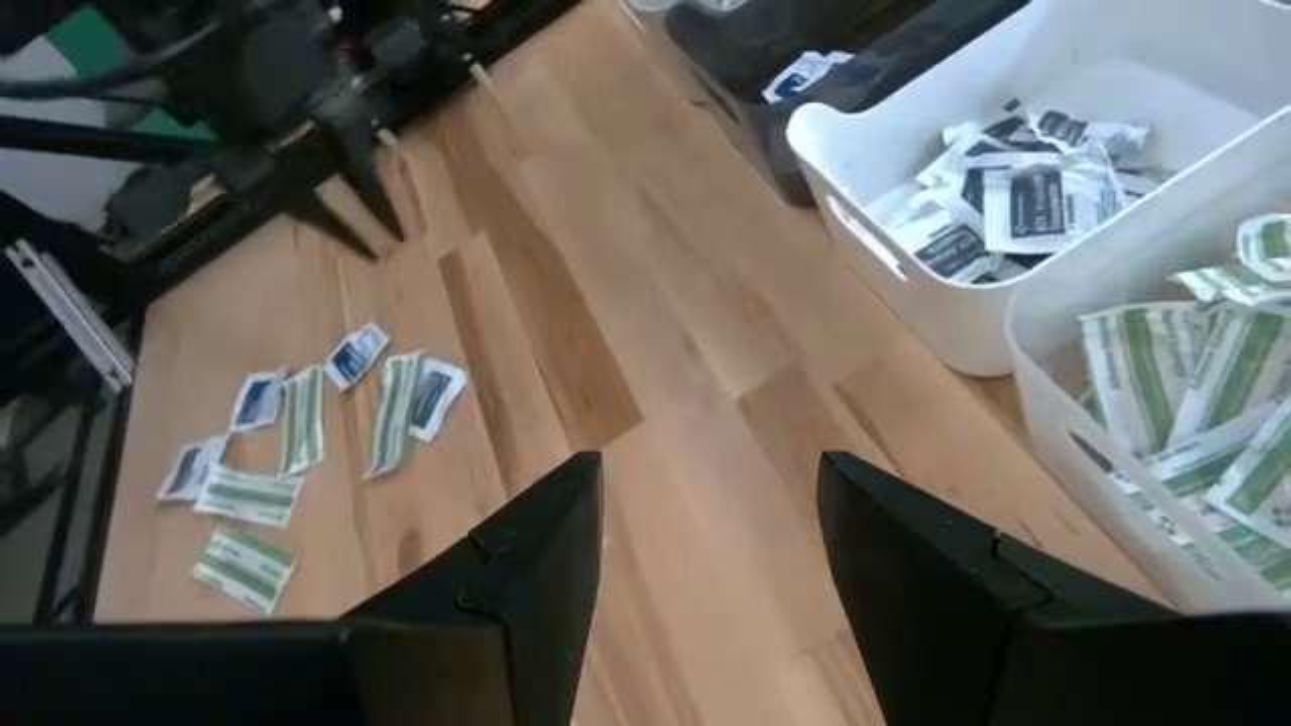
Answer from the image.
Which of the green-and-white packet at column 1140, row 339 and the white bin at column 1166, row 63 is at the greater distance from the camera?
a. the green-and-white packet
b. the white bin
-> b. the white bin
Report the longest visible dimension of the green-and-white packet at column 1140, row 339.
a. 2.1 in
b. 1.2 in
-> a. 2.1 in
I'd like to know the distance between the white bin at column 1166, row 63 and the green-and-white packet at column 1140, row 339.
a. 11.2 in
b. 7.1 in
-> b. 7.1 in
